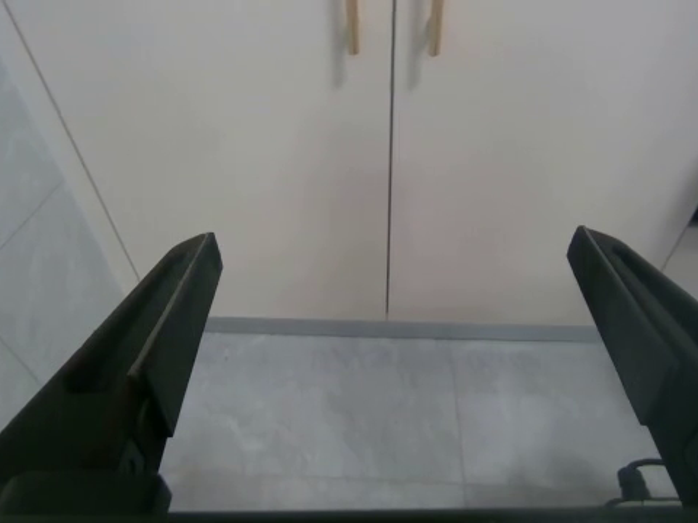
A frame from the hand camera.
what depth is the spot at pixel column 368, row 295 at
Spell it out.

Thirty-one inches

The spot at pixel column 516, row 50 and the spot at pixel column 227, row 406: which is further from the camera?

The spot at pixel column 227, row 406

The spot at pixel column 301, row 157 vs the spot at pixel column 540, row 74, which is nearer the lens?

The spot at pixel column 540, row 74

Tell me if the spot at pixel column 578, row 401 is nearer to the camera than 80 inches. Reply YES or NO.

YES

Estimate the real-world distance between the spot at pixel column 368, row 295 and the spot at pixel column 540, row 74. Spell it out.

Seventeen inches

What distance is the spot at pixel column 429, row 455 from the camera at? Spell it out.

Thirty-one inches

